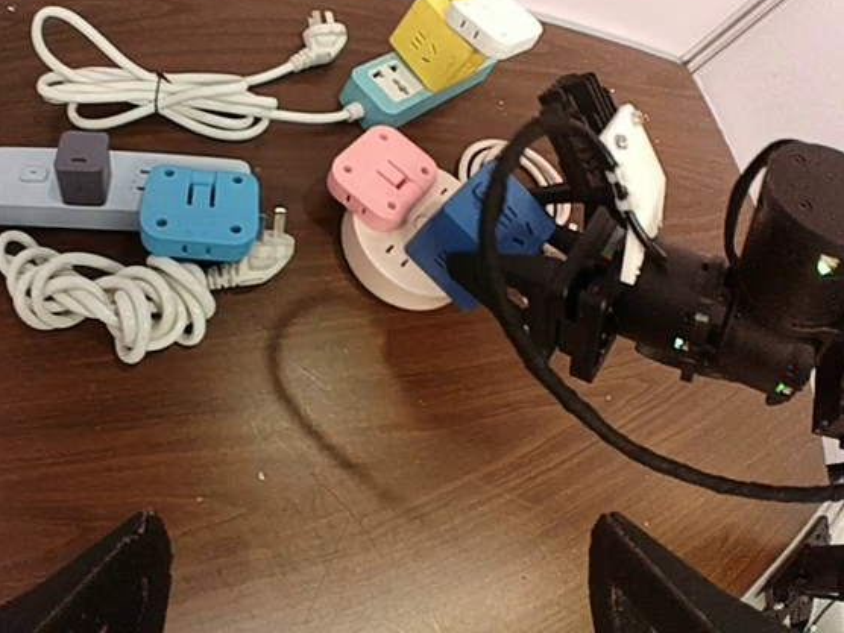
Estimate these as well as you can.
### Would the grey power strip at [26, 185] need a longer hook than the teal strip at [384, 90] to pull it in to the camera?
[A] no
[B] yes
[A]

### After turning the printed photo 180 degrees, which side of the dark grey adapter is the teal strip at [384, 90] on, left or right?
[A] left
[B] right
[A]

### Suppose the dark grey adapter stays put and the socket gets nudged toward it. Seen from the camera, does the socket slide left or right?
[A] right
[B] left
[B]

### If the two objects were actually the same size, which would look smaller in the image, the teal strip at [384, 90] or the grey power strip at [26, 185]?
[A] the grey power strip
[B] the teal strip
[B]

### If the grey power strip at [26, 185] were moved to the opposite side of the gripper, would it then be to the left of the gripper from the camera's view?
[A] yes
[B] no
[B]

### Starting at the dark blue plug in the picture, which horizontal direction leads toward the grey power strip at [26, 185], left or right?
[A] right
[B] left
[B]

